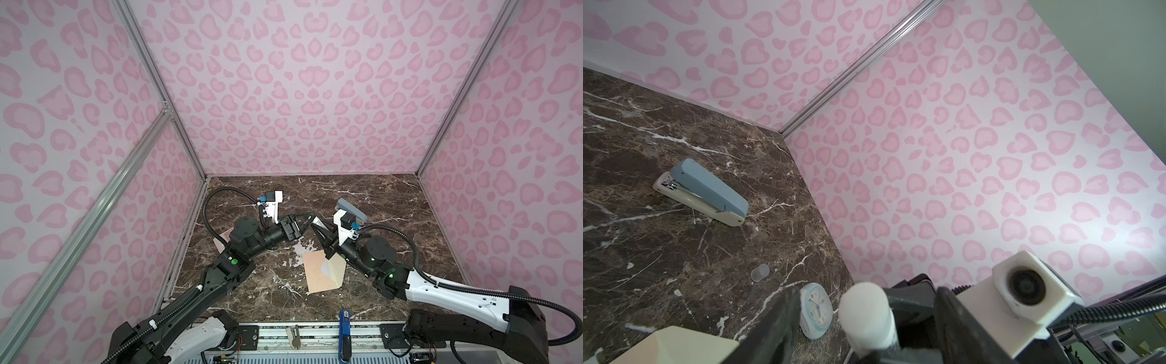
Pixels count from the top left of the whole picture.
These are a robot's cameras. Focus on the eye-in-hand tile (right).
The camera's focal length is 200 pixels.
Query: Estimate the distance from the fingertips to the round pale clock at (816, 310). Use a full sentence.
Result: The round pale clock at (816, 310) lies roughly 17.5 in from the fingertips.
